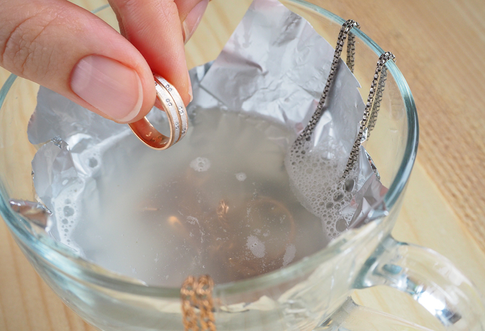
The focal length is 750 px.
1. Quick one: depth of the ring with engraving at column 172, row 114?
About 8.4 in.
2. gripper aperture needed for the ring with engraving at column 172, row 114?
Probably around 0.7 in.
